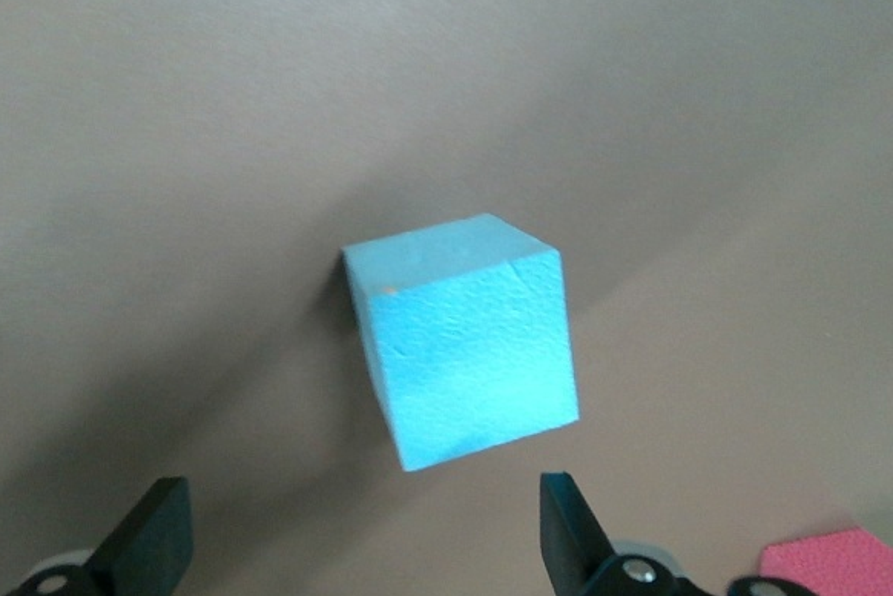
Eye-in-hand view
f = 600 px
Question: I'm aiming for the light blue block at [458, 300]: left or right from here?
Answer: right

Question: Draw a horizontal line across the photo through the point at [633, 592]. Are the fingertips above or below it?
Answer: above

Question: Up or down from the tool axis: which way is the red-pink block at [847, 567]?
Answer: down

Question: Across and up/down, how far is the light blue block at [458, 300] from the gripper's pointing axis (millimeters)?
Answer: right 26, up 47

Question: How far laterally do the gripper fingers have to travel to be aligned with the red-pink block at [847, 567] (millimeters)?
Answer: right 235

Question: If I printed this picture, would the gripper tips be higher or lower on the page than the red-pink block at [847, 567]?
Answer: higher

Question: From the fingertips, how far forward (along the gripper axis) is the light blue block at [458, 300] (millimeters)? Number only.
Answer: 16

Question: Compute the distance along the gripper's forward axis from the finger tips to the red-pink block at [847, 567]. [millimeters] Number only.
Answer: 120

